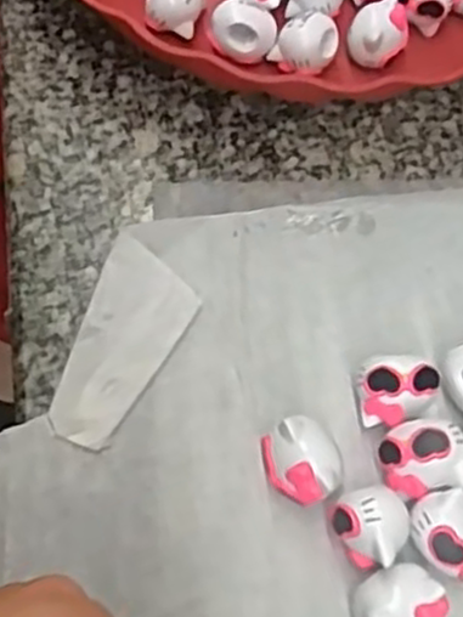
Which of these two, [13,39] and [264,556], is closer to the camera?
[264,556]

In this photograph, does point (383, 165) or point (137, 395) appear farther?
point (383, 165)

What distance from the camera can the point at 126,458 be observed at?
286 mm

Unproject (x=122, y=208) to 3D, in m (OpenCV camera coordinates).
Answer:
(-0.040, -0.037, 0.315)

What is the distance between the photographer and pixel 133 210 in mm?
315

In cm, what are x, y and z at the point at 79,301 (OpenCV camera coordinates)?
(-5.3, -0.3, 30.2)

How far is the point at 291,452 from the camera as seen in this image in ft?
0.886

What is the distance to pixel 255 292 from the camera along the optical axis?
0.302 m

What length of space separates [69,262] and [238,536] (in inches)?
4.20

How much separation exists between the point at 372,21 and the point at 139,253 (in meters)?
0.127

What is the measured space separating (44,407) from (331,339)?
0.321 ft

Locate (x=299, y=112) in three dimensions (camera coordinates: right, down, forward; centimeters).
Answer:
(2.6, -7.6, 33.0)

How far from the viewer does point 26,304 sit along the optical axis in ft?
0.986

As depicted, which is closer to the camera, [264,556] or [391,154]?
[264,556]

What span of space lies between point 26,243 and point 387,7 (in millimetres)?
162

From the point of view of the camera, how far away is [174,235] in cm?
30.4

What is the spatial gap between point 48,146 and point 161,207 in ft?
0.164

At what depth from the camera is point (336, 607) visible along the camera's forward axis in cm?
27.5

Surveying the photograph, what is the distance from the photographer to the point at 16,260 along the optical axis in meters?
0.307

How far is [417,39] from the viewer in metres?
0.341

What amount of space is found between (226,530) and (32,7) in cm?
21.4
